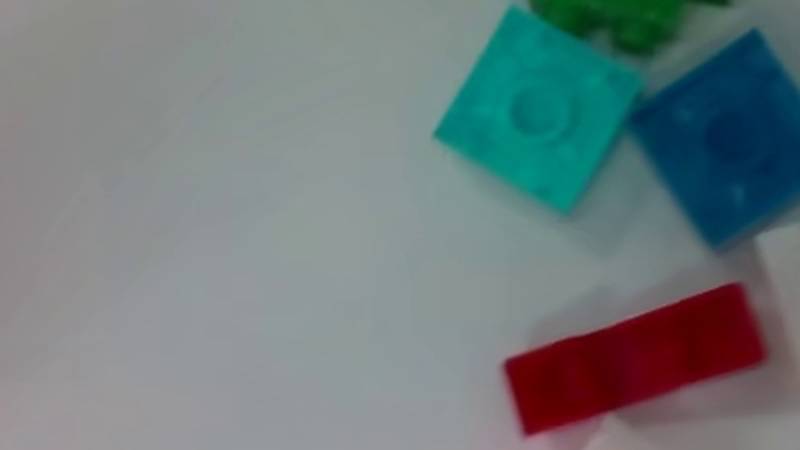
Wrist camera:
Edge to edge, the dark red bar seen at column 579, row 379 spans 15 mm.
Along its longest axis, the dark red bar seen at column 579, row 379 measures 48 mm.
